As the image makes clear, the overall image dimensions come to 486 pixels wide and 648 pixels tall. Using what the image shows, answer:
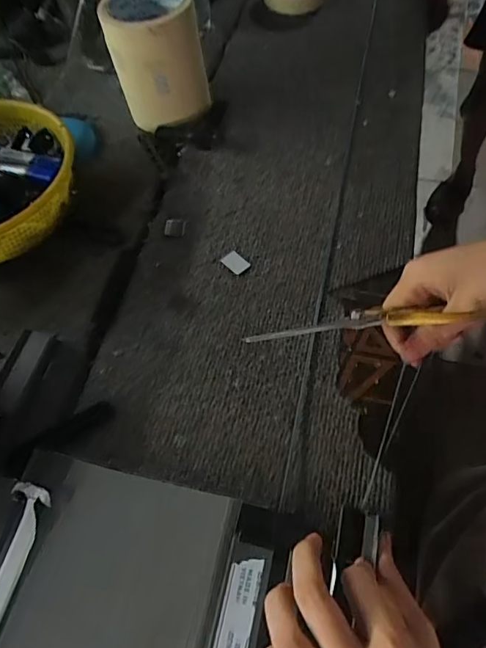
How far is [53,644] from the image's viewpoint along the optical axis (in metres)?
0.283

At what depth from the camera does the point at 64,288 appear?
434 mm

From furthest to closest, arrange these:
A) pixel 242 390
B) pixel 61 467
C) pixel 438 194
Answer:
pixel 438 194
pixel 242 390
pixel 61 467

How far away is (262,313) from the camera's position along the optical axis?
413 mm

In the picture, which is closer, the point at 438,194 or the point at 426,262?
the point at 426,262

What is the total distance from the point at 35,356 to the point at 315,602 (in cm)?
28.3

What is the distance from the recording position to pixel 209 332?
40.4 cm

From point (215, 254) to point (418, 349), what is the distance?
20.7 centimetres

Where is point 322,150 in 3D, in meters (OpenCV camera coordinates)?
(0.088, -0.190, 0.501)

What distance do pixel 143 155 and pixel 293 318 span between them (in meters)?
0.256

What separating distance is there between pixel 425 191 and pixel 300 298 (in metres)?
1.620

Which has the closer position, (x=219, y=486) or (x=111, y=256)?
(x=219, y=486)

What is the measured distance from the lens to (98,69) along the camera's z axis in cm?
60.6

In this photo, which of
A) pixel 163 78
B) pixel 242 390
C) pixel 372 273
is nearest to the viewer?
pixel 242 390

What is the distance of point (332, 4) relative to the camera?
2.067 feet

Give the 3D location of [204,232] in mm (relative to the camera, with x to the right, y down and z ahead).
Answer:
(-38, -91, 458)

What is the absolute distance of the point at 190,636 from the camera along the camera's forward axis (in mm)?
284

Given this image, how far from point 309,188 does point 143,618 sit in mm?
395

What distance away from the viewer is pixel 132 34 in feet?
1.434

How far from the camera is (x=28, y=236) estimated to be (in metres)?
0.422

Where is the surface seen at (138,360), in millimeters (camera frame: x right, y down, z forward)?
(-88, 31, 392)

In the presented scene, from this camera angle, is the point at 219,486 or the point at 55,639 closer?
the point at 55,639

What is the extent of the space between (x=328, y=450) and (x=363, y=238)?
8.18 inches
